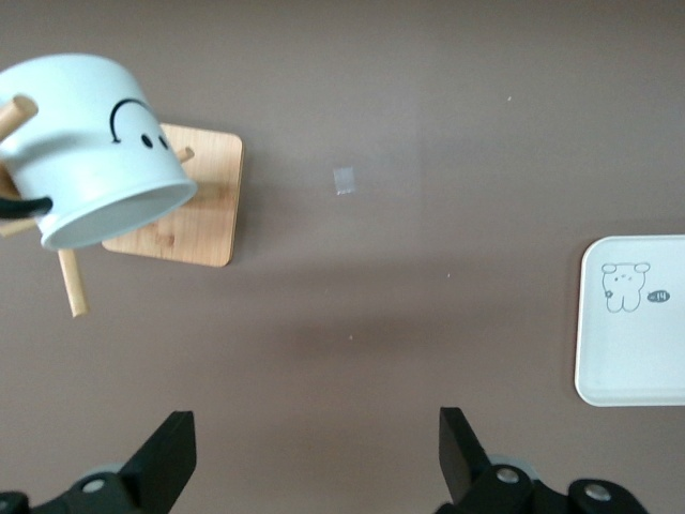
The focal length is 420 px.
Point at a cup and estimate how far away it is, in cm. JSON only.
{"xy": [96, 145], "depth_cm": 22.6}
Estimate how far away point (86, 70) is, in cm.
23.2
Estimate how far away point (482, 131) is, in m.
0.492
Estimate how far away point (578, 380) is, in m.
0.530
